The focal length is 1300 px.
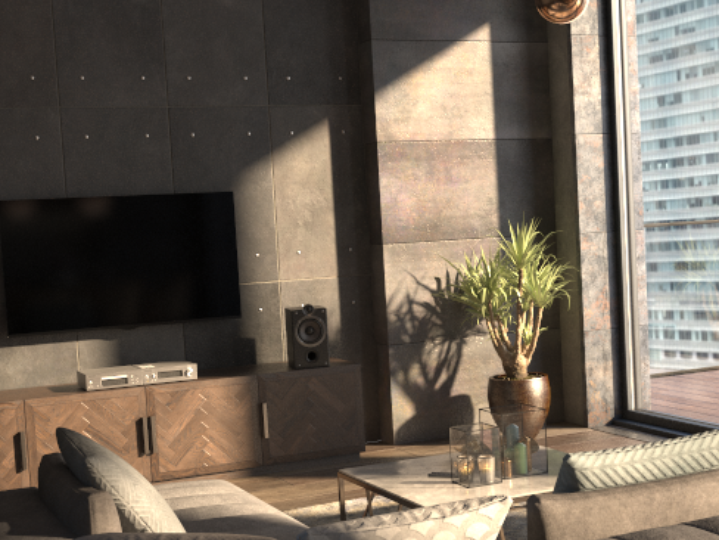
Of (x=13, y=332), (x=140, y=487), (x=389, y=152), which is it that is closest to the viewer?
(x=140, y=487)

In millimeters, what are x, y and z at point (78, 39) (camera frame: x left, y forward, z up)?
(1502, 7266, 1241)

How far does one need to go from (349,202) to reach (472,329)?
1071 millimetres

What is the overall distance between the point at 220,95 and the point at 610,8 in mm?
2403

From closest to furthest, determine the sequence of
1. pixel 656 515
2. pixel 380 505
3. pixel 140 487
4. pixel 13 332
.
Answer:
pixel 656 515 < pixel 140 487 < pixel 380 505 < pixel 13 332

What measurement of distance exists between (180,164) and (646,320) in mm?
2894

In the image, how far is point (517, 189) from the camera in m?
8.07

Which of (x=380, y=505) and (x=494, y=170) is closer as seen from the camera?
(x=380, y=505)

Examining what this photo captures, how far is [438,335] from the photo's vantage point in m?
7.89

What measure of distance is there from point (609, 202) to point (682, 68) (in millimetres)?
1025

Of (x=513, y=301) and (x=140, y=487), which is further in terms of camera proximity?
(x=513, y=301)

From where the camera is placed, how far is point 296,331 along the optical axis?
726cm

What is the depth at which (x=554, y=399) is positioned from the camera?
8209 mm

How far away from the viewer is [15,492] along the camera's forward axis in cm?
419

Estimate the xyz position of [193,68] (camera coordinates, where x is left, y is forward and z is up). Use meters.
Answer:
(0.92, 7.50, 1.13)

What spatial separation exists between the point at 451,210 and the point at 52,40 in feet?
8.05

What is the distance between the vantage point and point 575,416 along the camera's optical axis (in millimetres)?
8107

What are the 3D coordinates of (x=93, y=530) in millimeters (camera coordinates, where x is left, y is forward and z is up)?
(700, 3517, -691)

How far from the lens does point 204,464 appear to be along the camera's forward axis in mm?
7022

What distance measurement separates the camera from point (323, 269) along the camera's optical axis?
781cm

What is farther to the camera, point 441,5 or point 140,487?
point 441,5

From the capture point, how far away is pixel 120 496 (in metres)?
3.69

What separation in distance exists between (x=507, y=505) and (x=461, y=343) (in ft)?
16.5
